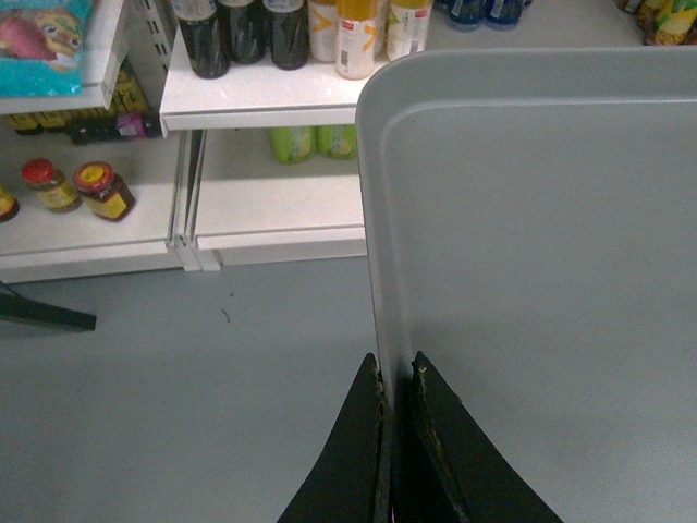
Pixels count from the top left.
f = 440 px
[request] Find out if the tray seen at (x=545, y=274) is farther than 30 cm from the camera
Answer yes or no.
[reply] no
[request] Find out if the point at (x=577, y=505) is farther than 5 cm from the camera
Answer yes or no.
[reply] yes
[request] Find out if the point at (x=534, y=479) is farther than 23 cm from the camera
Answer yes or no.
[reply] no
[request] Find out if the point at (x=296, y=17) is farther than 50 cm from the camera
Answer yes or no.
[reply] yes
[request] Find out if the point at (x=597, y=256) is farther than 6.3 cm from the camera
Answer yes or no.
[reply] yes
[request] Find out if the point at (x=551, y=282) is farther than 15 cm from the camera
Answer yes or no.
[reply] no
